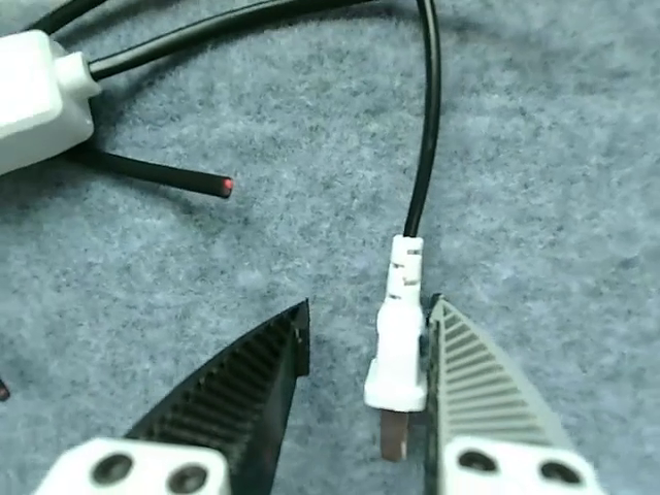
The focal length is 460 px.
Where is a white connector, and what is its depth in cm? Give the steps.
Location: (48, 87)
Opposite edges: (50, 39), (50, 157)
Span in pixels = 157 - 39 = 118 px
True span ≈ 3.1 cm
Distance from the camera = focal length * true span / span in pixels = 460 * 3.1 / 118 = 12.1 cm
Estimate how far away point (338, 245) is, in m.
0.126
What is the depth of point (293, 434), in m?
0.132
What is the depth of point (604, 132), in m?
0.112
